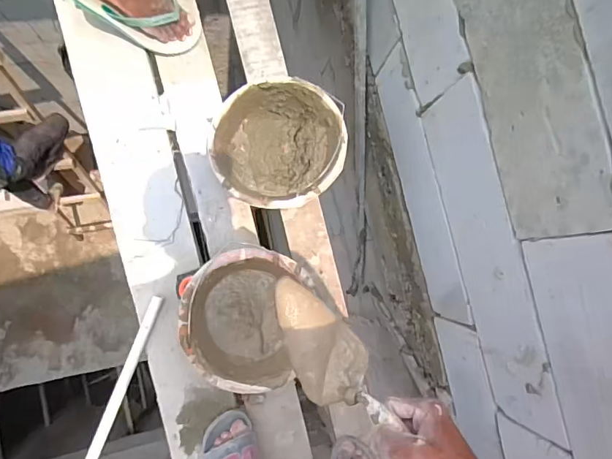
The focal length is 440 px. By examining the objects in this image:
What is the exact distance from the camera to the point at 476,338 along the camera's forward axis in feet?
2.85

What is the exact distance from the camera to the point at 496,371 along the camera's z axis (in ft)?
2.66

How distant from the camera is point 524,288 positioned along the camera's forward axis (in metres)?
0.67

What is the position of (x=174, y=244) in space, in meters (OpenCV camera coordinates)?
(-0.280, 0.032, 0.932)

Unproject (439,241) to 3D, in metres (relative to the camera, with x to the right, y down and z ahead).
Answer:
(0.280, 0.025, 0.916)

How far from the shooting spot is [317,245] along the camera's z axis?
1.01 metres

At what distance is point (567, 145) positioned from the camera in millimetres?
526

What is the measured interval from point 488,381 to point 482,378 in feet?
0.05

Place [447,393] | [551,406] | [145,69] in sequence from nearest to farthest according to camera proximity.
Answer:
1. [551,406]
2. [145,69]
3. [447,393]

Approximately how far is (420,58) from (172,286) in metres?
0.67

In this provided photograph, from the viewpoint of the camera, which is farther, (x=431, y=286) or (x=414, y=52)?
(x=431, y=286)

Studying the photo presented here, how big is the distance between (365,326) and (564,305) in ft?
3.46

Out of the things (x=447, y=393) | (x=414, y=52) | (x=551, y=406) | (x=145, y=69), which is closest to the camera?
(x=551, y=406)

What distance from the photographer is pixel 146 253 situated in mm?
924

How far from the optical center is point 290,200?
817 millimetres

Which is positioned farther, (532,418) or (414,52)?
(414,52)

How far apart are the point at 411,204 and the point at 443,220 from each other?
6.25 inches

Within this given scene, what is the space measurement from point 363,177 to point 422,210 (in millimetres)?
348

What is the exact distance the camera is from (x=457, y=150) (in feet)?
2.55

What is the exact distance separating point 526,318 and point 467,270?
0.545ft

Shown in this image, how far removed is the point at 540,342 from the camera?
2.173 ft

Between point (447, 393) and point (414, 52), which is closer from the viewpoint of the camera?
point (414, 52)

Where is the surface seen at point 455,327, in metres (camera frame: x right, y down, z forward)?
(0.320, 0.209, 0.936)
